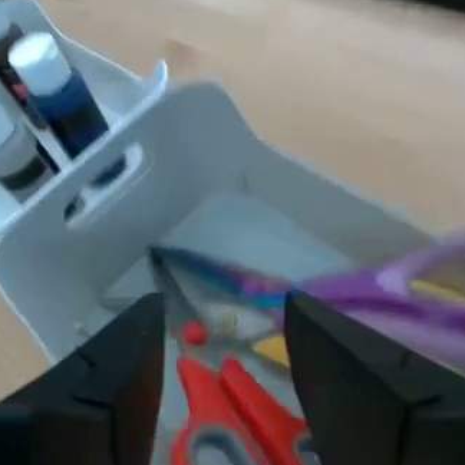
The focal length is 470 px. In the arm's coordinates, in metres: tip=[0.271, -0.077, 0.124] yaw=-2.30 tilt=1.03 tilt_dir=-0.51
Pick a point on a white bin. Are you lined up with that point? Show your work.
White bin: at (215, 197)
Spot straight below the gripper: (272, 392)
Gap right in the image ≈ -0.027 m
Gap up in the image ≈ 0.131 m
Image right, in the arm's axes = (cos(yaw), sin(yaw)) = (cos(-2.30), sin(-2.30)) = (-0.666, -0.746)
Image up, in the arm's axes = (-sin(yaw), cos(yaw)) = (0.746, -0.666)
Move = gap right * image right + gap up * image up = -0.027 * (-0.666, -0.746) + 0.131 * (0.746, -0.666) = (0.116, -0.067) m
Goal = tip + move = (0.271, -0.077) + (0.116, -0.067) = (0.387, -0.144) m
Distance to move = sqrt(0.116^2 + (-0.067)^2) = 0.134 m
Lined up (within 0.02 m)? 0.134 >= 0.02, so no
